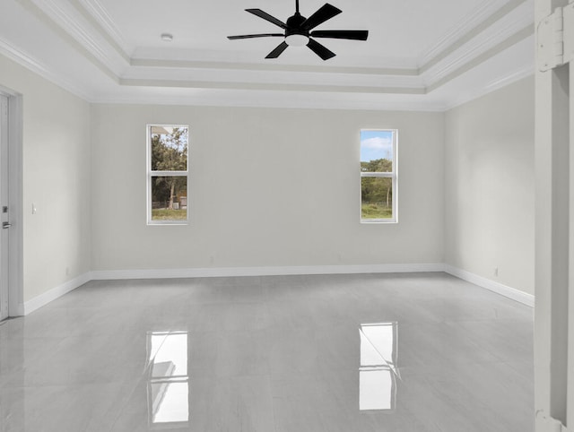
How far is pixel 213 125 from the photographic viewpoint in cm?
612

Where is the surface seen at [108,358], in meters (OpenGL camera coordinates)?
(-1.40, -1.12, -3.03)

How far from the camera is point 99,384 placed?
2.59 metres

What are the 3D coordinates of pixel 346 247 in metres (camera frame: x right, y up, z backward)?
(0.99, -0.53, -6.42)

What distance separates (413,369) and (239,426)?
1.37 meters

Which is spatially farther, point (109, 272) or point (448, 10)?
point (109, 272)

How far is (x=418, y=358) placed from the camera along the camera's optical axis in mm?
3023

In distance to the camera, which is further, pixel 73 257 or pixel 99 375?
pixel 73 257

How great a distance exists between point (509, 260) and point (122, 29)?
554cm

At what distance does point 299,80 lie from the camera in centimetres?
562

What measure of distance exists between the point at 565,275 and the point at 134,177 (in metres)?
6.01

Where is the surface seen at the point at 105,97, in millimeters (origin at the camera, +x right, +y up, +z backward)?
(-2759, 1805, -5867)

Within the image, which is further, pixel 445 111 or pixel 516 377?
pixel 445 111

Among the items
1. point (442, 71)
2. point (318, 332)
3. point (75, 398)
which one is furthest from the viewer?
point (442, 71)

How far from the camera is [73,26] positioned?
3.87m

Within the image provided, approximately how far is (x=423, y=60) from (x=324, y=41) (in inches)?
60.4

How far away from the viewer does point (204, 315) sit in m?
4.16

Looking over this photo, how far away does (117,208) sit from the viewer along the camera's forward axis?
5.98 m

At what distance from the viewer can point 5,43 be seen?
378 cm

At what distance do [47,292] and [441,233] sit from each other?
5902 millimetres

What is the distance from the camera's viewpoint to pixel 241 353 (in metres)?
3.13

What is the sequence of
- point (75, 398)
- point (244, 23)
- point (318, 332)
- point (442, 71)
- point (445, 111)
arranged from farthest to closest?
1. point (445, 111)
2. point (442, 71)
3. point (244, 23)
4. point (318, 332)
5. point (75, 398)

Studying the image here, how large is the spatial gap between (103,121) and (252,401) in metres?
5.10
